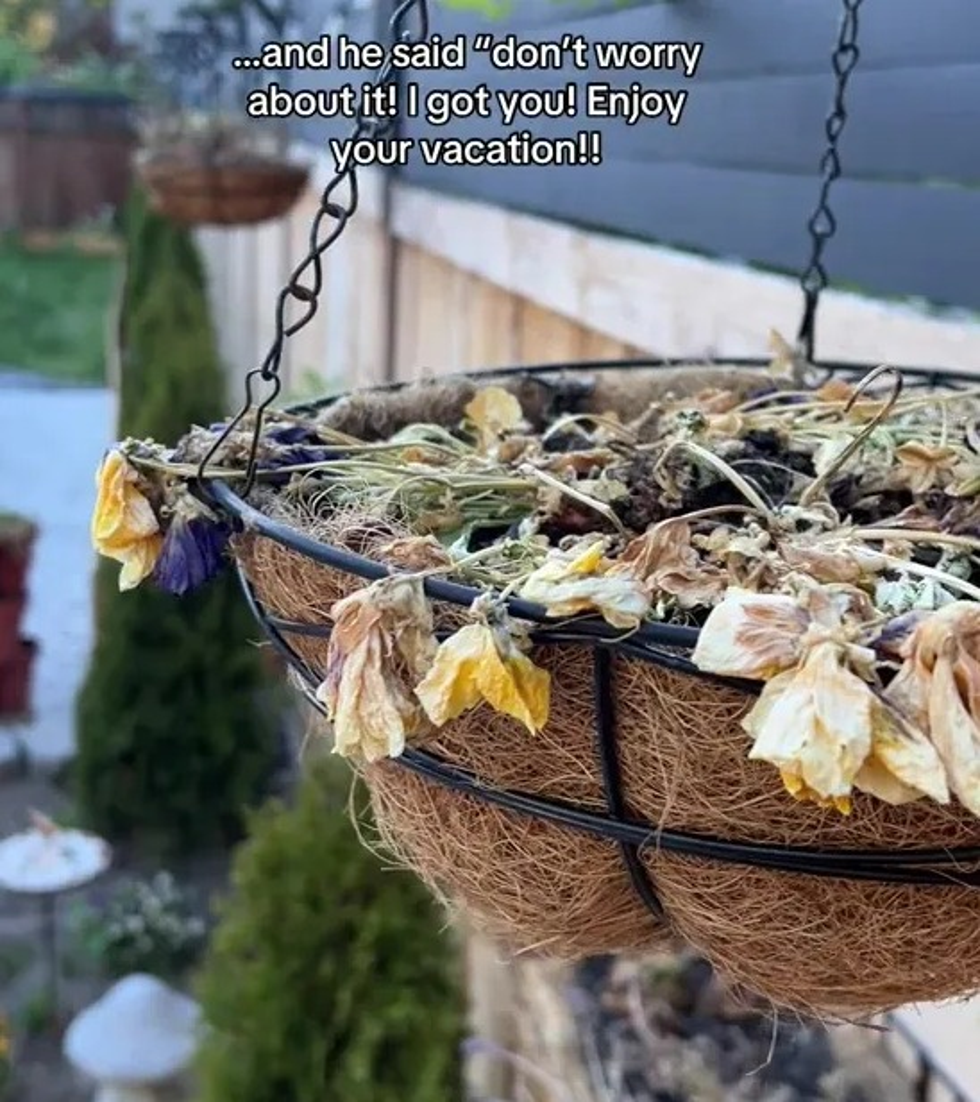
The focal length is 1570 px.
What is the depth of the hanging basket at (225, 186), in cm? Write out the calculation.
Opposite edges: (141, 178), (309, 178)
Physical size ≈ 30.1 cm
Apparent size = 309 − 141 = 168 px
Depth = focal length × physical size / apparent size = 1570 × 30.1 / 168 = 281.3 cm
